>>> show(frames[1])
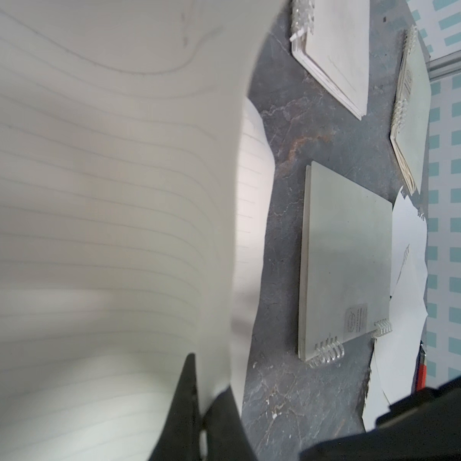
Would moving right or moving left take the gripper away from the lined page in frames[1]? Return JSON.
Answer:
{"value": "right"}
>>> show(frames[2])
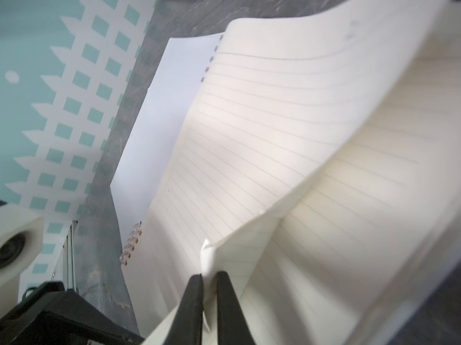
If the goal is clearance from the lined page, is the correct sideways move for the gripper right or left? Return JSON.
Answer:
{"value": "left"}
